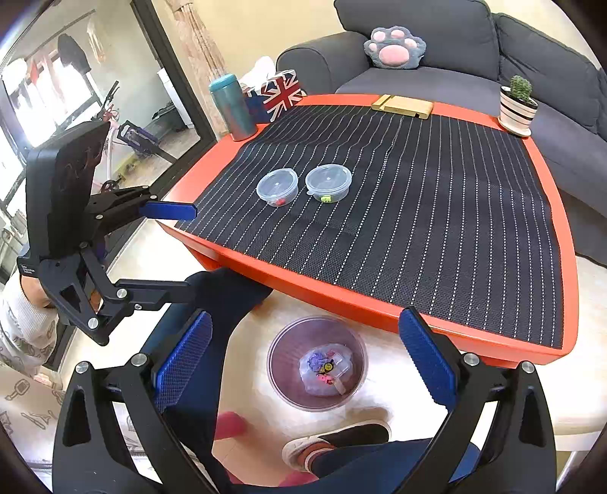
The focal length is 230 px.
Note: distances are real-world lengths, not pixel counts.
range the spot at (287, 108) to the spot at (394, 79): 465 mm.
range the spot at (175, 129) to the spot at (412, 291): 2996 mm.
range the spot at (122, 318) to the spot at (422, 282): 250 mm.
